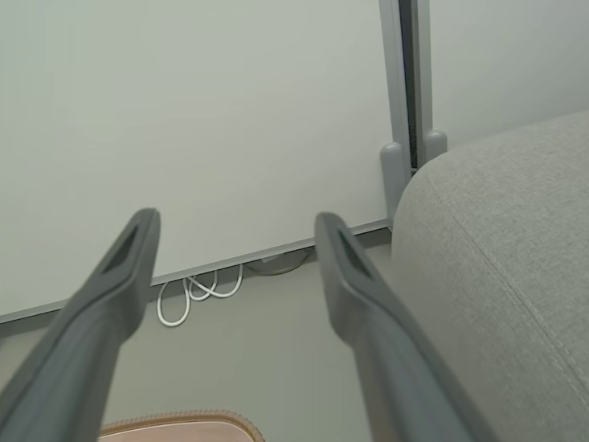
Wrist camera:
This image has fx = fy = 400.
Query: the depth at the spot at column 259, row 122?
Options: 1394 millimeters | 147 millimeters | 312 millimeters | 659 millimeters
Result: 659 millimeters
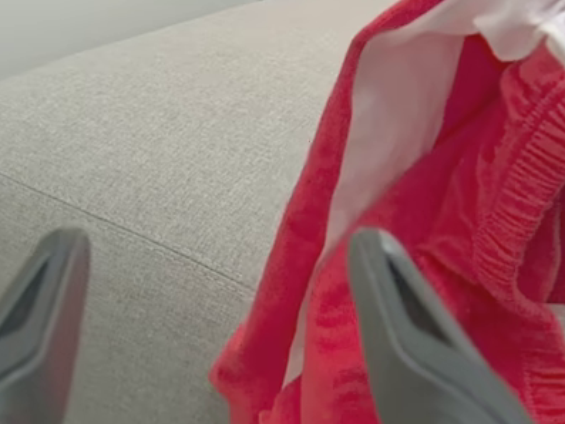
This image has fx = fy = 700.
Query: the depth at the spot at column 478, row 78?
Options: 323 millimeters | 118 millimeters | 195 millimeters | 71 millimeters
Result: 195 millimeters
